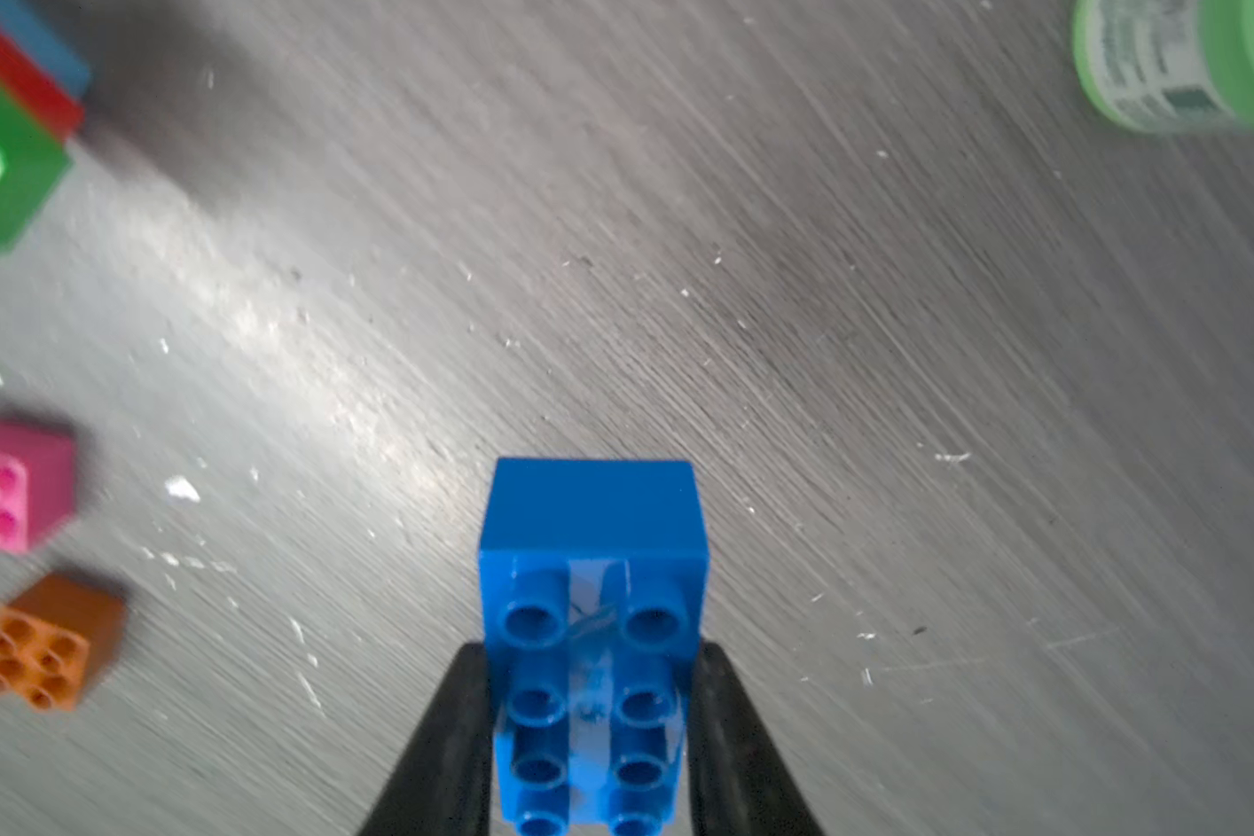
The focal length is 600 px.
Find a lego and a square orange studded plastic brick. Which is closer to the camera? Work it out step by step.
Lego: pixel (592, 551), depth ≈ 8.3 cm
Square orange studded plastic brick: pixel (54, 640), depth ≈ 20.4 cm
Depths: 8.3 < 20.4
Closer to the camera: lego
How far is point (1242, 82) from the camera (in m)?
0.134
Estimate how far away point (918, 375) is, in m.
0.198
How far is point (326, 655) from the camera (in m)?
0.228
